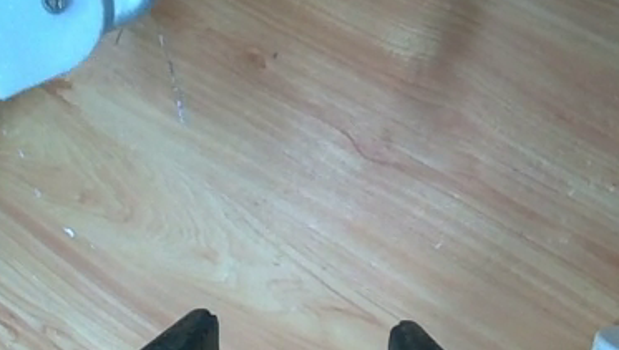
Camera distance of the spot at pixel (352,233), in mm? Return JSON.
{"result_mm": 289}
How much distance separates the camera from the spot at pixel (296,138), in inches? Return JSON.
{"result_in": 11.6}
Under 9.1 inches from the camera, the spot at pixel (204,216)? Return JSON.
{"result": false}
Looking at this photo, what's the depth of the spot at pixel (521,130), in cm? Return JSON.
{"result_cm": 25.1}
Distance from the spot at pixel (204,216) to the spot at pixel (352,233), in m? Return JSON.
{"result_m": 0.072}
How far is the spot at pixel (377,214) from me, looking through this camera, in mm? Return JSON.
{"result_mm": 282}
